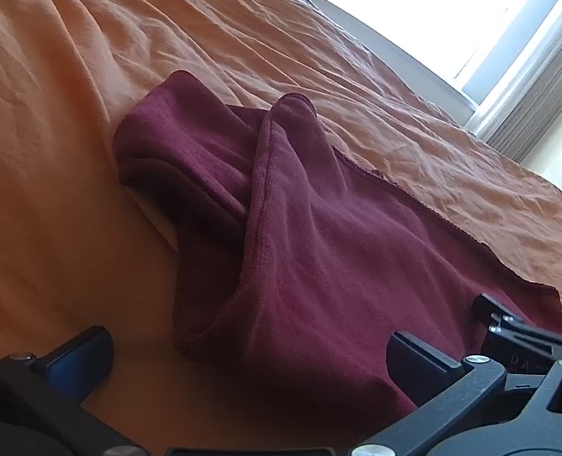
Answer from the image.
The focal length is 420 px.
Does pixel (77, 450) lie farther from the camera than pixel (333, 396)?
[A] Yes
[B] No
B
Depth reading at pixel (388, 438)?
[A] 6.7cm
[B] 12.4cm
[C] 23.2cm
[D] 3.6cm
A
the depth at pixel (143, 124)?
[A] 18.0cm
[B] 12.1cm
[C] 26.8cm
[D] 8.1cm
A
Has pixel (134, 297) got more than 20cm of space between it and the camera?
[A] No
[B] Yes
A
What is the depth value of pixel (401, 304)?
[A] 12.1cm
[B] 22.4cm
B
